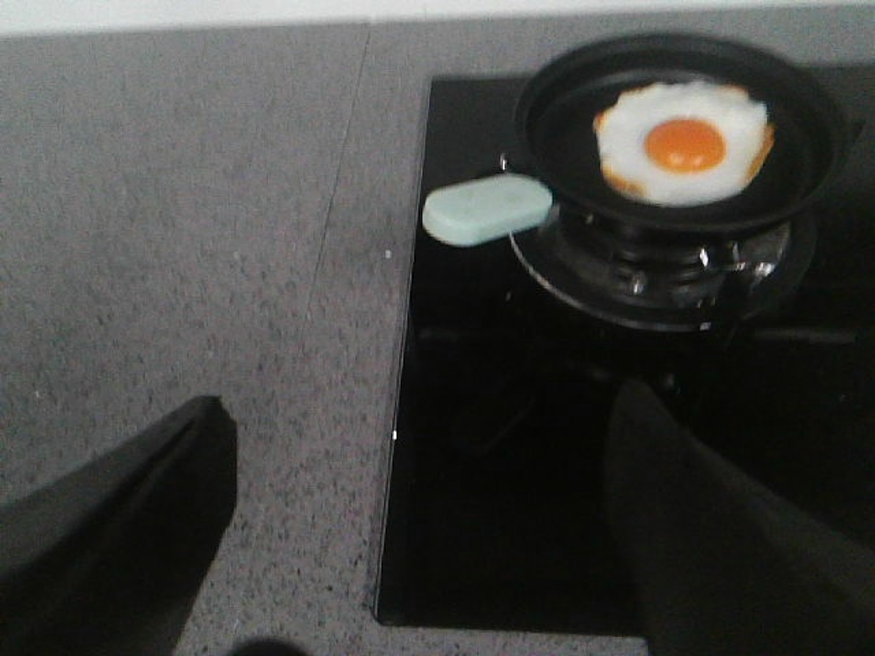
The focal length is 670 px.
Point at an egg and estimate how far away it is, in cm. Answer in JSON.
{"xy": [685, 144], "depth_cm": 34.4}
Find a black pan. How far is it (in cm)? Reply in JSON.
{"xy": [561, 103], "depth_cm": 38.5}
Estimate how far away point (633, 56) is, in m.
0.39
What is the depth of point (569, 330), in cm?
37.0
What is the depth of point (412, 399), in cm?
35.2
